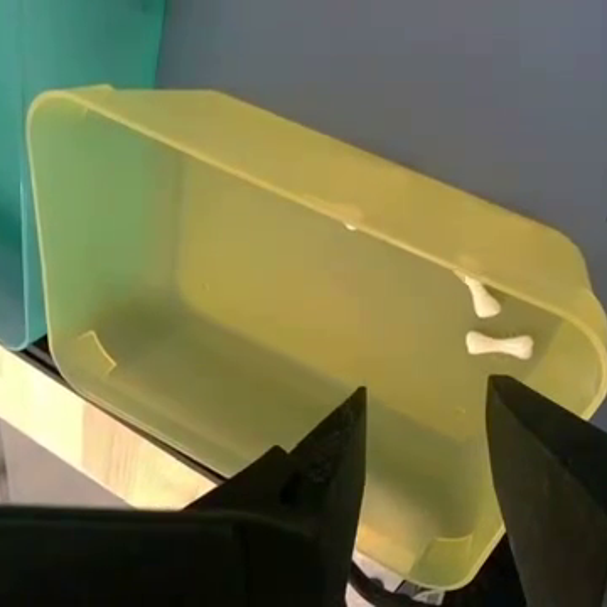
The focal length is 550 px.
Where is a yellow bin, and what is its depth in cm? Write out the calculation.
Position in the image: (253, 252)
Endpoints: (200, 461), (372, 155)
Apparent span = sqrt((372 - 200)^2 + (461 - 155)^2) = 351 px
Physical span: about 13.9 cm
Distance from the camera = focal length * physical span / apparent span = 550 * 13.9 / 351 = 21.8 cm
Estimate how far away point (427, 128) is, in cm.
18.6
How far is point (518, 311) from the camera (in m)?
0.20
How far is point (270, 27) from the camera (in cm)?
19.0
